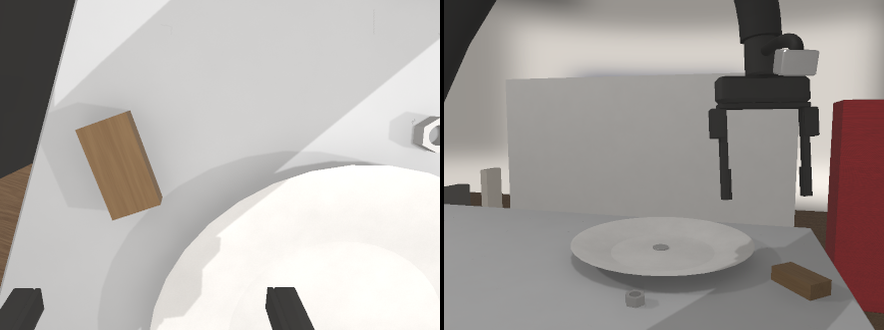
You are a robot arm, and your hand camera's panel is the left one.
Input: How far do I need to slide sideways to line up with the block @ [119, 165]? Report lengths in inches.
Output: left: 1.0 inches
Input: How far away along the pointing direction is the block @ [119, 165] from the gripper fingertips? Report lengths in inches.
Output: 3.5 inches
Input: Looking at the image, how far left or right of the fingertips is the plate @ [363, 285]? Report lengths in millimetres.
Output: right: 139 millimetres
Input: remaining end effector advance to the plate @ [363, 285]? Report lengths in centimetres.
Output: 8.6 centimetres
